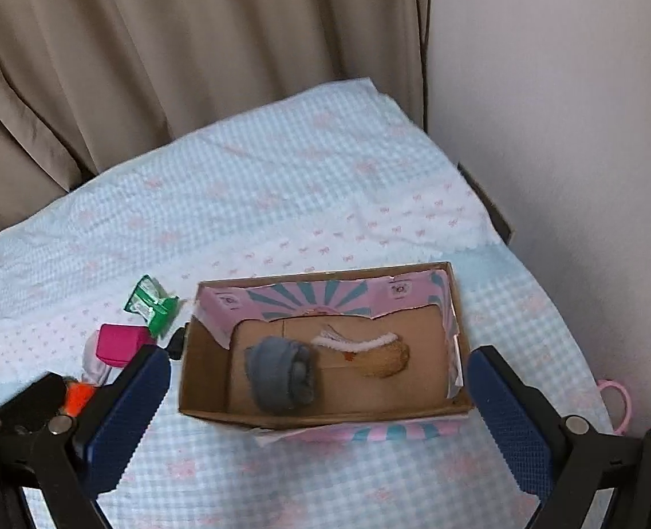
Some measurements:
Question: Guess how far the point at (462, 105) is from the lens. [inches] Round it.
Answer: From the viewpoint of this photo, the point at (462, 105) is 28 inches away.

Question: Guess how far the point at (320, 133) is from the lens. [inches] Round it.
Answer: From the viewpoint of this photo, the point at (320, 133) is 27 inches away.

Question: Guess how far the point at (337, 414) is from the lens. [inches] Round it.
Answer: From the viewpoint of this photo, the point at (337, 414) is 16 inches away.

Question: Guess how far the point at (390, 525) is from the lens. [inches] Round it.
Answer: From the viewpoint of this photo, the point at (390, 525) is 12 inches away.

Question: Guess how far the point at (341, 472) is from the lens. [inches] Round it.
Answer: From the viewpoint of this photo, the point at (341, 472) is 14 inches away.

